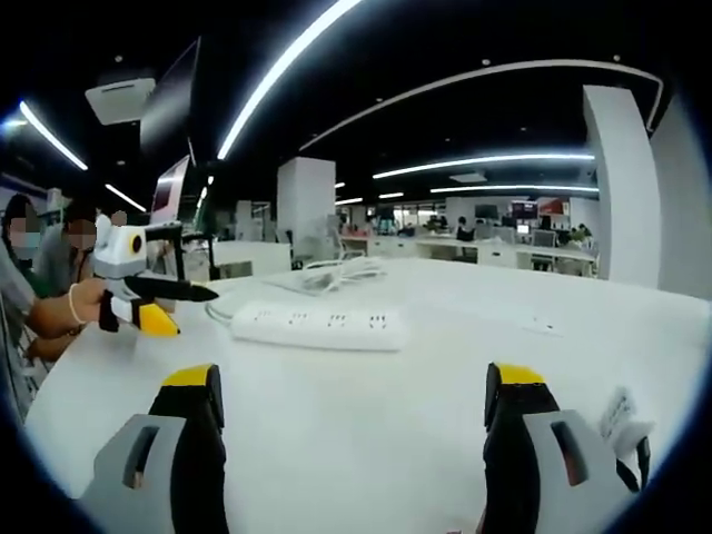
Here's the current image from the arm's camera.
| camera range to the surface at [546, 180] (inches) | 139.7 |
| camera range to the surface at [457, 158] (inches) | 164.5 |
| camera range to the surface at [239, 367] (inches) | 7.8 |
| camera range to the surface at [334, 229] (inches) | 146.6 |
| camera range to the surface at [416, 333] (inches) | 11.0 |
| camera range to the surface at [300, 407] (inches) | 6.0 |
